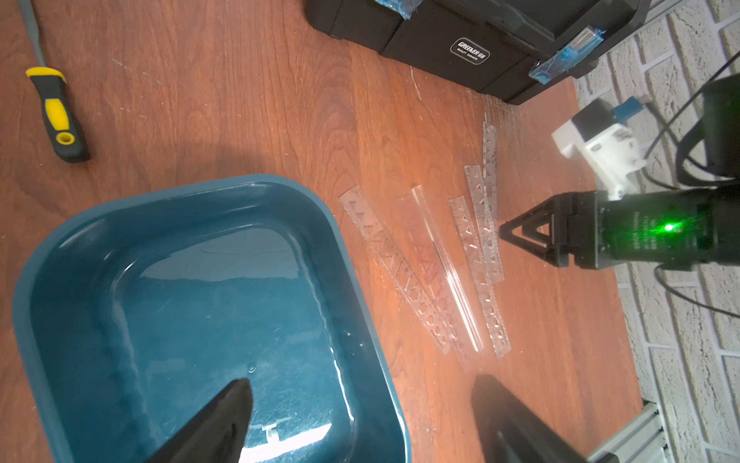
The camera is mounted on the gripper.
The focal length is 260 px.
<question>Does pointing the jaws straight at the black toolbox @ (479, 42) require an upward or a downward shift in the gripper camera image?</question>
<answer>up</answer>
<question>What's the forward offset of the black toolbox from the fingertips along the tool axis (centimetres)? Number only.</question>
<answer>31.4</answer>
<question>gripper pushed 8 cm where it points... still short of the yellow-and-black screwdriver?</question>
<answer>yes</answer>
